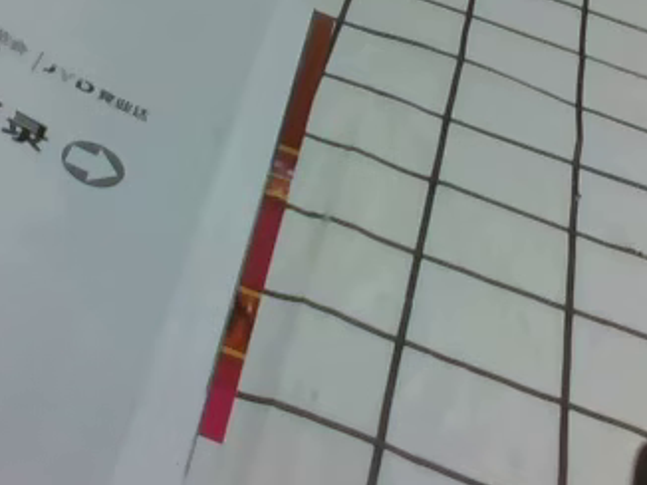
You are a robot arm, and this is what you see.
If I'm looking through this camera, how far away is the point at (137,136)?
35.1 cm.
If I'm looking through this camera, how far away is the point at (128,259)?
31.3 cm.
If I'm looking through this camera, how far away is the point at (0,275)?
29.3 cm.
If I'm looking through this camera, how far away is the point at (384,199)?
38.1 cm.
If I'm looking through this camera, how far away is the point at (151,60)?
38.0 cm.
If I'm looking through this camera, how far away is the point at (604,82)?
47.9 cm.
